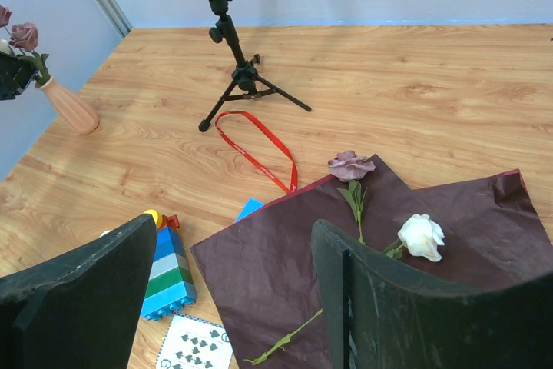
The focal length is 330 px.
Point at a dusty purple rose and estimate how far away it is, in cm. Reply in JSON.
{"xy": [349, 168], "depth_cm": 40.5}
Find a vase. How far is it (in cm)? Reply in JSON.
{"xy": [68, 104], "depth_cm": 63.0}
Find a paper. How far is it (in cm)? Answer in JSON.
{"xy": [195, 349], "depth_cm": 38.3}
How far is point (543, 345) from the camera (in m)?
0.036
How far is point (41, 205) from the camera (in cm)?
61.3
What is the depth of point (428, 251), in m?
0.330
